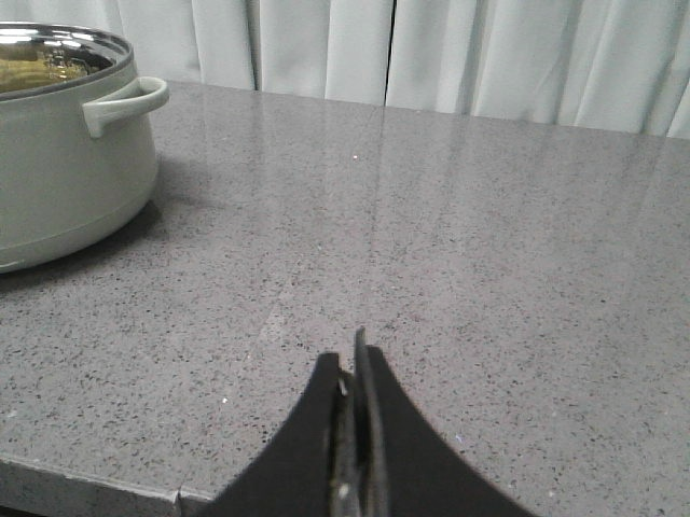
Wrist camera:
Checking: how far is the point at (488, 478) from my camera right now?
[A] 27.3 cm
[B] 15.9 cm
[A]
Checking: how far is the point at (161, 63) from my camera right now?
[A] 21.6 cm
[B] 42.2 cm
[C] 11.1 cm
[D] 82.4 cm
[D]
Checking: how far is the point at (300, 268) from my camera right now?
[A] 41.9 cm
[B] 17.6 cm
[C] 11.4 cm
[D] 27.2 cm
[A]
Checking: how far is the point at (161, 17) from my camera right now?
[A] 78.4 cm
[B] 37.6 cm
[A]
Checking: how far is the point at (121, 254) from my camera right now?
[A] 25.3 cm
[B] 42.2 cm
[B]
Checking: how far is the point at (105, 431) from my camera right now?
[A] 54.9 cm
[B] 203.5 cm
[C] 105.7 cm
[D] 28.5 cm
[D]
